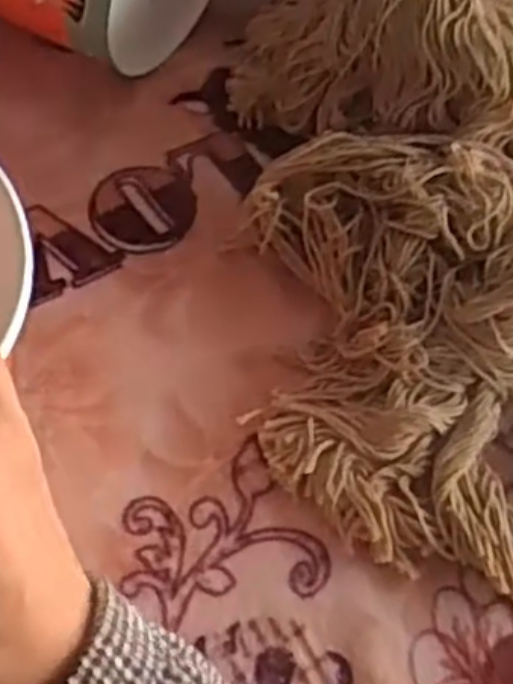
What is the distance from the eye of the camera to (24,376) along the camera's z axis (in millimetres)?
454

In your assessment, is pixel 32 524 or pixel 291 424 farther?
pixel 291 424

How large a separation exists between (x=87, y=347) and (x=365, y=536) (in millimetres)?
163

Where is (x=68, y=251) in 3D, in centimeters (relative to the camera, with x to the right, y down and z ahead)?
(-9.8, -4.6, 50.1)

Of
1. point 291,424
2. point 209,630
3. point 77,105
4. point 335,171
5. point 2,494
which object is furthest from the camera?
point 77,105

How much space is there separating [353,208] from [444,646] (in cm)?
22.0

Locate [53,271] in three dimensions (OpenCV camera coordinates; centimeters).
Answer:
(-10.4, -3.5, 49.3)

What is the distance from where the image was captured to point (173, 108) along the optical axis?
572 millimetres

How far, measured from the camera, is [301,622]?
393mm

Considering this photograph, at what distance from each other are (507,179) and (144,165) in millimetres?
196

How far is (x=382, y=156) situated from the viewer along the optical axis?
1.590 feet

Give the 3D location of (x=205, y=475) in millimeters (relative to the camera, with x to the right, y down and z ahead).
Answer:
(-23, 61, 430)

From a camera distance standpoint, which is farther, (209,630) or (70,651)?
(209,630)

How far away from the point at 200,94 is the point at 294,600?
31.3 cm

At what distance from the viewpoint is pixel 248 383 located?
1.506ft

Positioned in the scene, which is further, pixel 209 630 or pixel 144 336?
pixel 144 336

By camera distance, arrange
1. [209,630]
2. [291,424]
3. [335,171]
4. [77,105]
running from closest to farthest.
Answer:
[209,630] < [291,424] < [335,171] < [77,105]

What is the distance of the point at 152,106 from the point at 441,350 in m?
0.238

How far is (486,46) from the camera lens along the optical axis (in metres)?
0.484

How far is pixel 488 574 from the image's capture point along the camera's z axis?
40.0cm

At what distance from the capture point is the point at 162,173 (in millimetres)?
536

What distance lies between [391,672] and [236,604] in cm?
6.9

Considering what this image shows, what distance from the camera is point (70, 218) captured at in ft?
1.691
